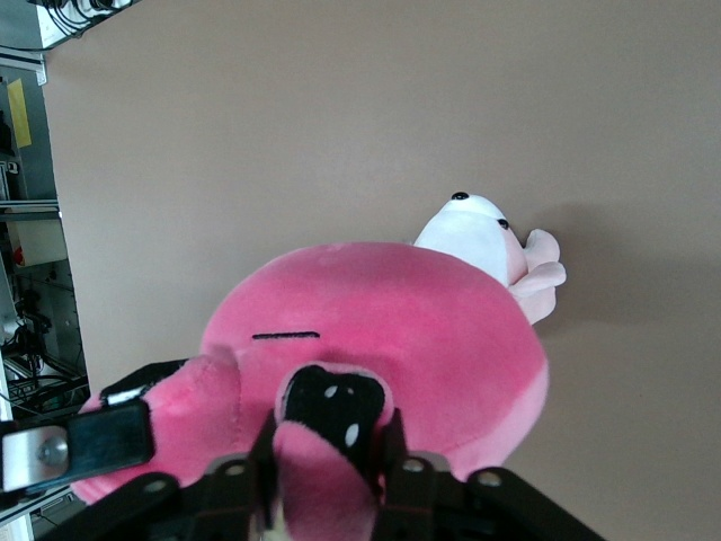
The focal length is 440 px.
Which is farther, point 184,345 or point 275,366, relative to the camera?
point 184,345

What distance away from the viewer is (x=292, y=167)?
2.176 feet

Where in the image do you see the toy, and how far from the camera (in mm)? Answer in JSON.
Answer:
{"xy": [427, 327], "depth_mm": 175}

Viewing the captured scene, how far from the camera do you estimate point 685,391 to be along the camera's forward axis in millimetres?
411

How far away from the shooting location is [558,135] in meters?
0.44

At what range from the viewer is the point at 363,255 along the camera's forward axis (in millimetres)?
203

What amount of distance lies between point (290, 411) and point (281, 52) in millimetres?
636

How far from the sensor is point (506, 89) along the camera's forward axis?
46.2 centimetres

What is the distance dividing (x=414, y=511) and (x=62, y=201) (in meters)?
1.42

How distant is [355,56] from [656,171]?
0.38 metres

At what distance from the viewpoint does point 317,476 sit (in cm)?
11.9

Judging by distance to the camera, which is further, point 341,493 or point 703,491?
point 703,491

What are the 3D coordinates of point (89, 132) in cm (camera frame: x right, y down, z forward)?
(-66.2, -33.8, 104.3)

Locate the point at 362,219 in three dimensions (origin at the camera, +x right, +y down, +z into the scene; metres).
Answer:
(-0.002, -0.073, 0.600)

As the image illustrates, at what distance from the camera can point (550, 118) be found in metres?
0.44

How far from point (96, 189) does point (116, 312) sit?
31.0 cm

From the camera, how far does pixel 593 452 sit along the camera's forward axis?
0.47m

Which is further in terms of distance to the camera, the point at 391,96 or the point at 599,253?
the point at 391,96
